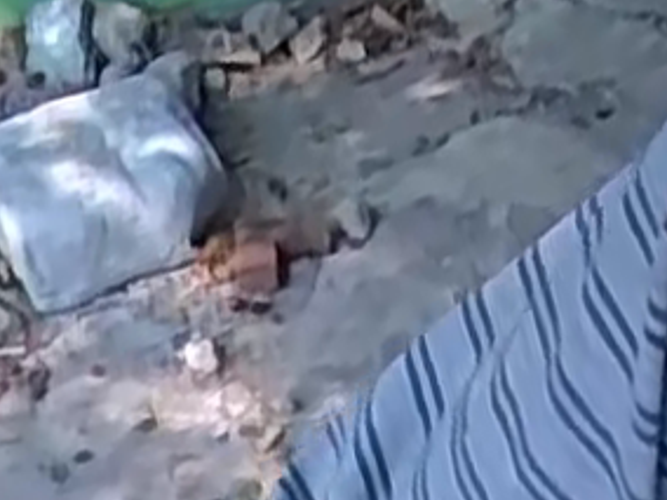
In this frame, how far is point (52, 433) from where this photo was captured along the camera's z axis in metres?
1.39

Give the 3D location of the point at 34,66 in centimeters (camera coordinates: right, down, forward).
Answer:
(-32.8, -20.0, 170.4)

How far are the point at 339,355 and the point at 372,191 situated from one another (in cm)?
22.3

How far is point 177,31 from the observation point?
1.78 m

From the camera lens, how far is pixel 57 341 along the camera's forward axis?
1.48 m

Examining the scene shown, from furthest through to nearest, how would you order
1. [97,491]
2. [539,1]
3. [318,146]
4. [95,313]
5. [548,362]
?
[539,1], [318,146], [95,313], [97,491], [548,362]

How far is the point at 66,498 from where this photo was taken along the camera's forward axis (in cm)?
132.7

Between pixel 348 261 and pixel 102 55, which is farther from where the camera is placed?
pixel 102 55

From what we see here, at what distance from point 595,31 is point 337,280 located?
0.51 meters

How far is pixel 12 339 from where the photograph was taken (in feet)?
4.84

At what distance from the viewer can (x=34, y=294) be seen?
4.905 ft

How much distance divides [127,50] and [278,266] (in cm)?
37.4

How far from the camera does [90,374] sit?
4.759 ft

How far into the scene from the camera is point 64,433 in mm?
1390

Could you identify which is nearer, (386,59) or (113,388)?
(113,388)

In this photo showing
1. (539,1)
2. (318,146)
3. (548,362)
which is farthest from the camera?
(539,1)

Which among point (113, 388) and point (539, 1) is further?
point (539, 1)

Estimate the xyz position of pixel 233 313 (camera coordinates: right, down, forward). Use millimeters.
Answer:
(-95, 60, 1487)

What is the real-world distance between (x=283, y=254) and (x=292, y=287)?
0.04 metres

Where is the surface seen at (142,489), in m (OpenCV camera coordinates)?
(-0.162, 0.203, 1.330)

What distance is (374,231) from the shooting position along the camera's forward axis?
1552 mm

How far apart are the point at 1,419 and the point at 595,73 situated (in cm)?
76.1

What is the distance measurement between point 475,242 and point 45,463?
1.558 feet
